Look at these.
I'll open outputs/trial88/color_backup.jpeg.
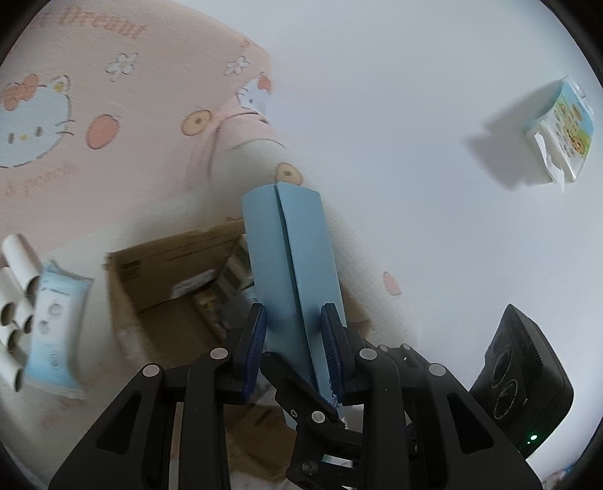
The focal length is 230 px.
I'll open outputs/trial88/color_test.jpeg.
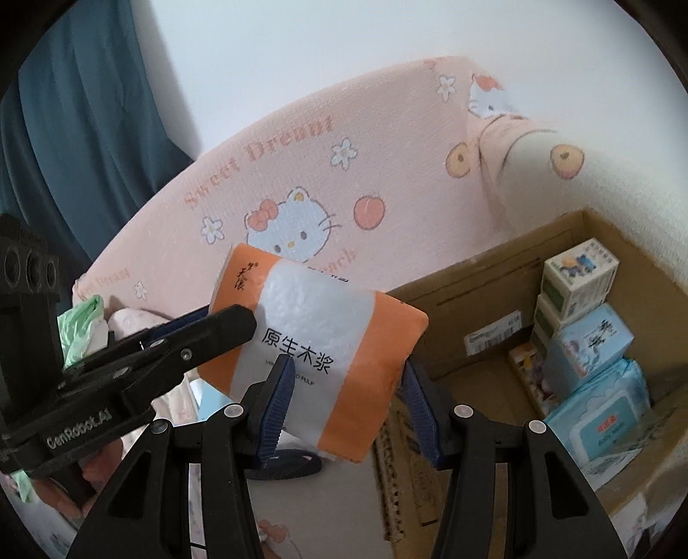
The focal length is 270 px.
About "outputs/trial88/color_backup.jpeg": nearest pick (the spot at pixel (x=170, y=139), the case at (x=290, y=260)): case at (x=290, y=260)
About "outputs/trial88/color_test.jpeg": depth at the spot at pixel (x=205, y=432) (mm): 62
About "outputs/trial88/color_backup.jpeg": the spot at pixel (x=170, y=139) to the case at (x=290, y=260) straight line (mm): 458
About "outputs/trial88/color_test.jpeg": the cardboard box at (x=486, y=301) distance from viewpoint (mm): 258
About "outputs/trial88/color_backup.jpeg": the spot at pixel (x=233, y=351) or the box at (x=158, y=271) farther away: box at (x=158, y=271)
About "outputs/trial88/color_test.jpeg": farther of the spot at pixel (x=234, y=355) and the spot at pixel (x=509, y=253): spot at pixel (x=509, y=253)
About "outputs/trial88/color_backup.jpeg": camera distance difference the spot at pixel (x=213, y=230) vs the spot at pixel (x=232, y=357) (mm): 188
